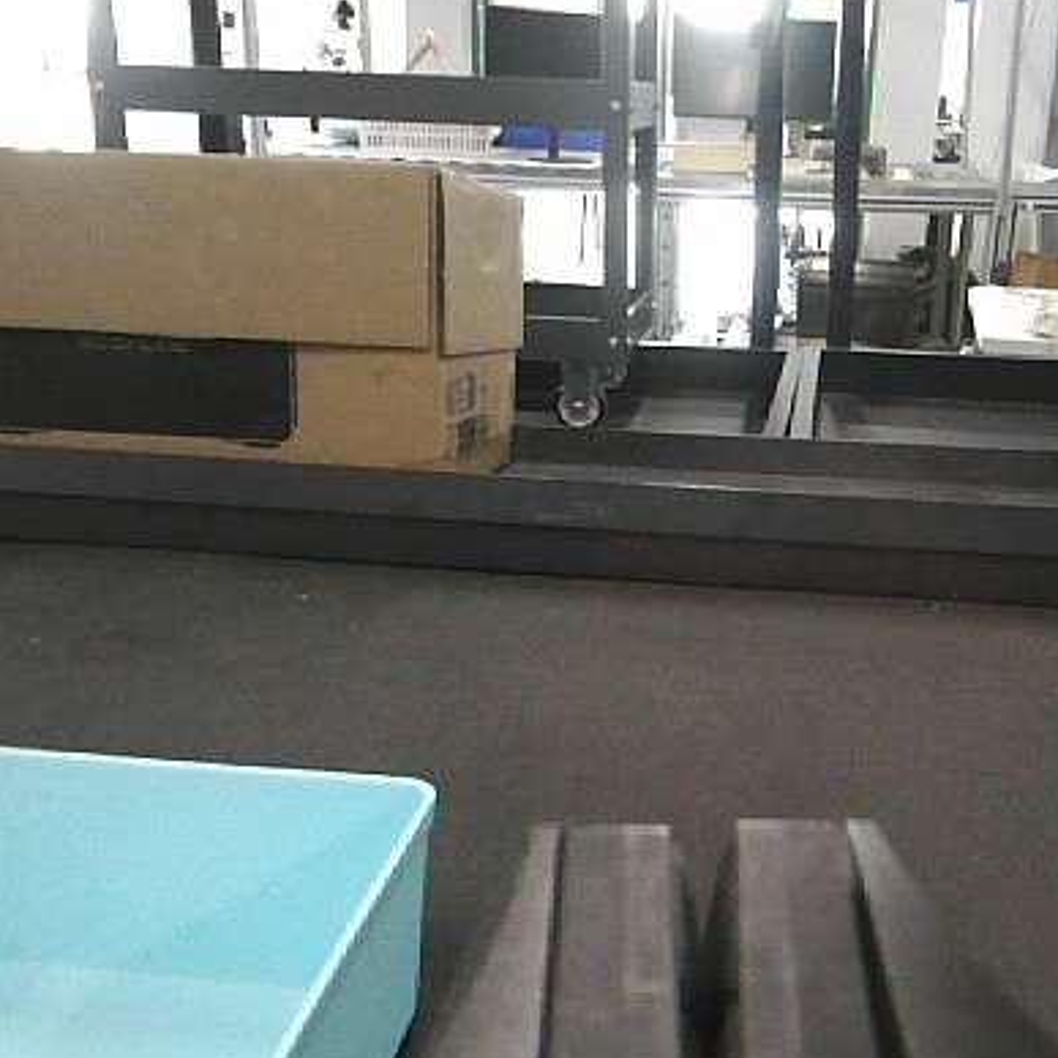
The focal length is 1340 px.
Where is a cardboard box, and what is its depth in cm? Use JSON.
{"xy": [298, 309], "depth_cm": 98.2}
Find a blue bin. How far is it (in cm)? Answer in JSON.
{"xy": [124, 977], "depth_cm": 56.9}
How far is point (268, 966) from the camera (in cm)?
56.6
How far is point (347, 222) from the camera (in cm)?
96.1
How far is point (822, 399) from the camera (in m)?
1.806
